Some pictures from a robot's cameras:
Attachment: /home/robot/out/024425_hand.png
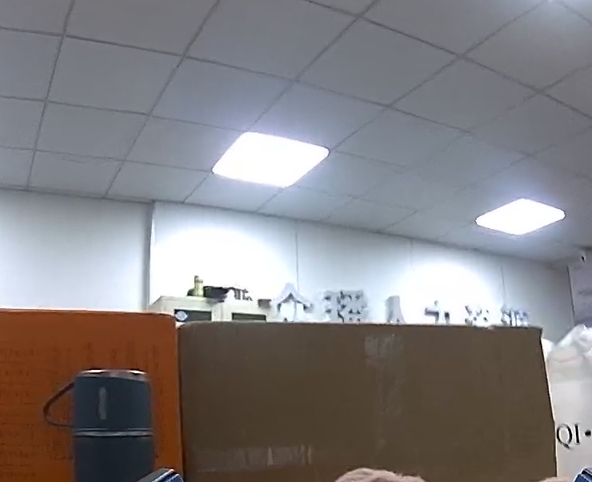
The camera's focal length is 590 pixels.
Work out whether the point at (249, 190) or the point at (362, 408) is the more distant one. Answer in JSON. {"value": "point at (249, 190)"}
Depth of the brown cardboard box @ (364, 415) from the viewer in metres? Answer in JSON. {"value_m": 0.6}
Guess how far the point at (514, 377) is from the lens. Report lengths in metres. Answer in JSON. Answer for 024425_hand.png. {"value_m": 0.6}
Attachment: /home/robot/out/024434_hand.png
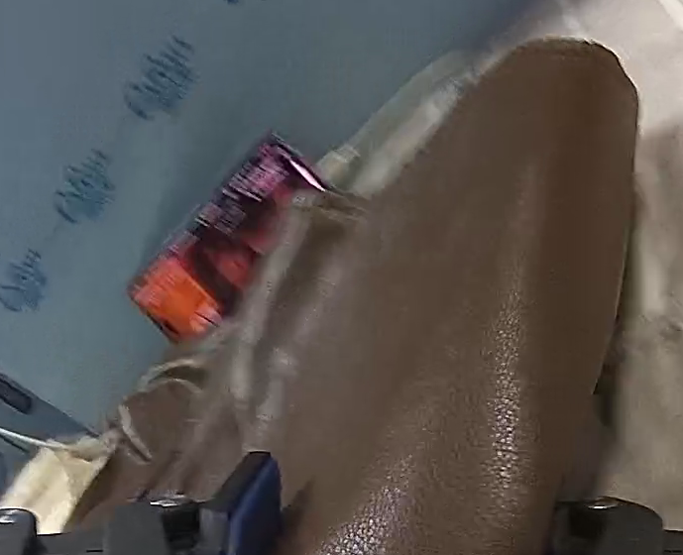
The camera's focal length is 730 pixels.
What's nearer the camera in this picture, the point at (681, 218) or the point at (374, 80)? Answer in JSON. {"value": "point at (681, 218)"}
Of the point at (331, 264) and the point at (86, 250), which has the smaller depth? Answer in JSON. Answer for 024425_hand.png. {"value": "point at (86, 250)"}
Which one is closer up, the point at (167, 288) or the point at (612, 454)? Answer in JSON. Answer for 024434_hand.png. {"value": "point at (612, 454)"}
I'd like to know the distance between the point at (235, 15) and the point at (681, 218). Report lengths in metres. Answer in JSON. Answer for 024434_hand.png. {"value_m": 0.3}
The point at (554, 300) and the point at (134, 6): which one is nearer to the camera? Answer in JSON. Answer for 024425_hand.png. {"value": "point at (134, 6)"}
